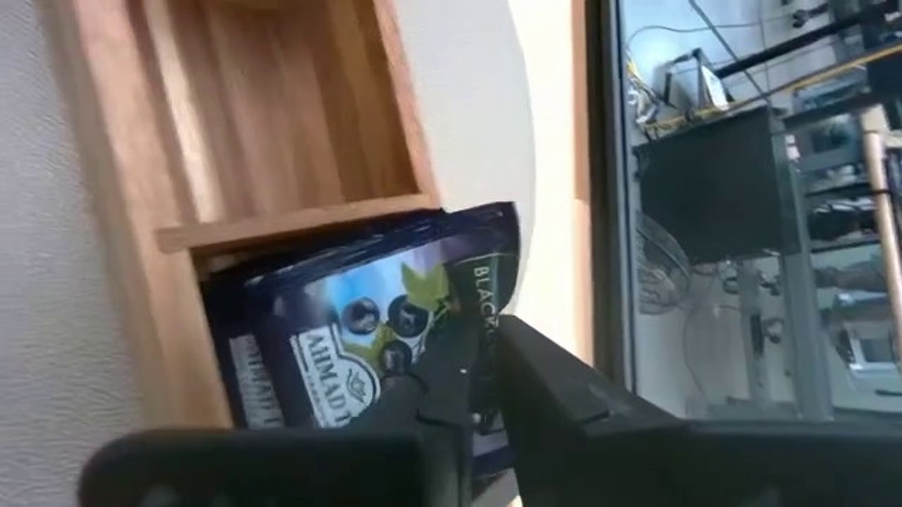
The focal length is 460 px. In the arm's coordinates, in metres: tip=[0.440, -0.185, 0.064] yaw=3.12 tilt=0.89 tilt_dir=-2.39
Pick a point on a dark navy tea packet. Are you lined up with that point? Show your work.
Dark navy tea packet: pixel (357, 342)
Going straight down, the gripper lands at: (340, 341)
Error right in the image ≈ -0.027 m (measured parallel to the ground, though from here the point appears right of the landing spot)
Error up in the image ≈ -0.003 m
Image right, in the arm's axes = (cos(yaw), sin(yaw)) = (cos(3.12), sin(3.12)) = (-1.000, 0.022)
Image up, in the arm's axes = (-sin(yaw), cos(yaw)) = (-0.022, -1.000)
Move = error right × image right + error up × image up = -0.027 × (-1.000, 0.022) + (-0.003) × (-0.022, -1.000) = (0.027, 0.002) m
Target = tip + move = (0.440, -0.185) + (0.027, 0.002) = (0.467, -0.183) m
Length of the move = √(0.027² + 0.002²) = 0.027 m
Lined up (within 0.02 m)? 0.027 ≥ 0.02, so no
